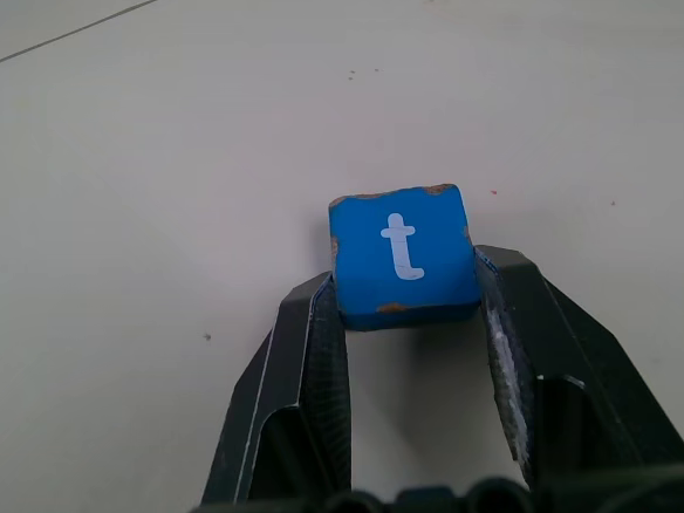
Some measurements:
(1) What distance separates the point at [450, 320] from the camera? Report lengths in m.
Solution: 0.099 m
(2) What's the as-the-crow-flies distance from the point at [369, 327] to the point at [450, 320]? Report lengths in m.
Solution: 0.017 m
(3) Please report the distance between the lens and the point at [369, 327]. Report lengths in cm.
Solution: 10.0 cm
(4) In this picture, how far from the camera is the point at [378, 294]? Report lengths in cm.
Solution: 9.9 cm
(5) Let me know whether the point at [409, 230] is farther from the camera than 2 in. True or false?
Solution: true
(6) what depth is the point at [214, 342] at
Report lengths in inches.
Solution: 4.3 in
